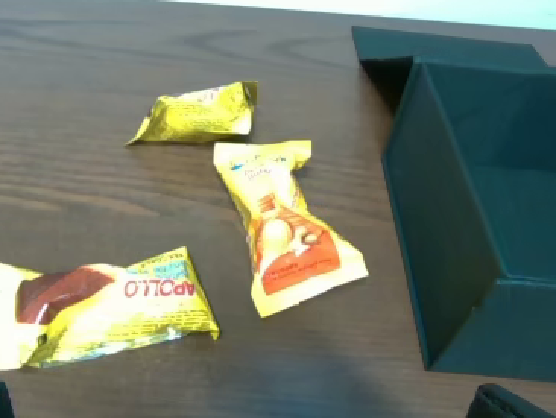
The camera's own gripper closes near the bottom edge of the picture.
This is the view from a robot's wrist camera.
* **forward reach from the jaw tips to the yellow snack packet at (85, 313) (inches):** 4.9
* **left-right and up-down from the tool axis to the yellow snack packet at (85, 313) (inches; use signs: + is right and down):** (-2.8, 2.7)
